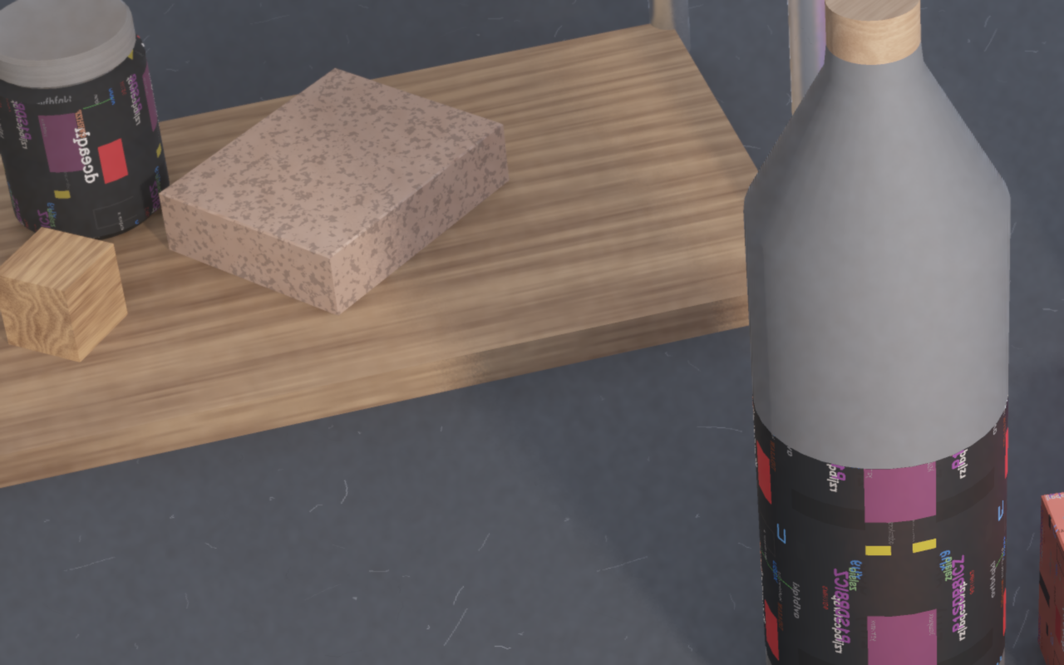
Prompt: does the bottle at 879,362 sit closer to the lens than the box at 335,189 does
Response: Yep

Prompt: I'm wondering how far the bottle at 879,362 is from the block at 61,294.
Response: 46cm

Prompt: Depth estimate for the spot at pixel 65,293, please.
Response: 129cm

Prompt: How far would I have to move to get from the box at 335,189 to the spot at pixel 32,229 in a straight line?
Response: 15cm

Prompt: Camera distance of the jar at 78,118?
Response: 134cm

